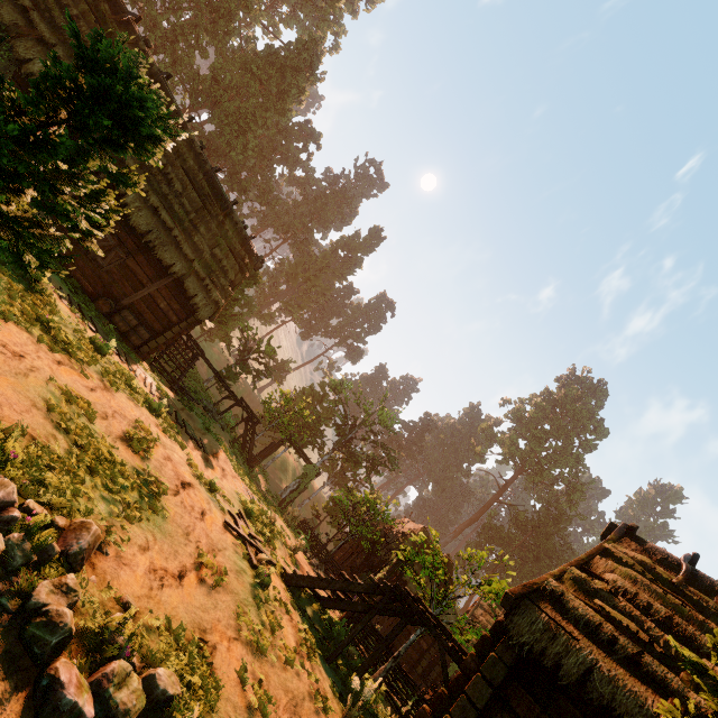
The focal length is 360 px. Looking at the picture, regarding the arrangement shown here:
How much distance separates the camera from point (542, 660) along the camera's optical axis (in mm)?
5426

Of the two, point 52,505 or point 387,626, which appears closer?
point 52,505

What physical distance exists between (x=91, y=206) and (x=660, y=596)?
11.0 m

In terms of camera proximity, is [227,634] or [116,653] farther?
[227,634]

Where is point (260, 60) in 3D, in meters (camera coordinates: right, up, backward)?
(-9.74, 29.67, -35.62)

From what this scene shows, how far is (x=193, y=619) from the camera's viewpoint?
212 inches

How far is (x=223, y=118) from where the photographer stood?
117 ft

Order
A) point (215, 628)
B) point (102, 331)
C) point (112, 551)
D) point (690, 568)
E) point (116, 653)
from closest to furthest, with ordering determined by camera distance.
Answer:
point (116, 653) → point (112, 551) → point (215, 628) → point (690, 568) → point (102, 331)

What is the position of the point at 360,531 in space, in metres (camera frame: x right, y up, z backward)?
(0.09, -9.44, -19.67)

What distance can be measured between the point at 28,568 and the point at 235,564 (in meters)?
4.59

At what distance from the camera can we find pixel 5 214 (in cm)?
226

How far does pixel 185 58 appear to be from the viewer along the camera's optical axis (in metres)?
34.0

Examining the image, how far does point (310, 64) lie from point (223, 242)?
3360 centimetres

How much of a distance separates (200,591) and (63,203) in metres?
6.09

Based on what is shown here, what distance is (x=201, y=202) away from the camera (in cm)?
1680

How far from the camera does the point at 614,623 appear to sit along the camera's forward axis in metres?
6.02

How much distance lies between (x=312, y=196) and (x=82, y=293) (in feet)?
174

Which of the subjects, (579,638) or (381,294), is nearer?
(579,638)

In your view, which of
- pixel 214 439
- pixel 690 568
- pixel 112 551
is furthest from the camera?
pixel 214 439

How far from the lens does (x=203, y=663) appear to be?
190 inches

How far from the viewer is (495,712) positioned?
17.8 feet

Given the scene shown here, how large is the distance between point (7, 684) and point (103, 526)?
227 cm

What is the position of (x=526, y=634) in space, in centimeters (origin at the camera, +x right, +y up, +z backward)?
(266, -437, -570)
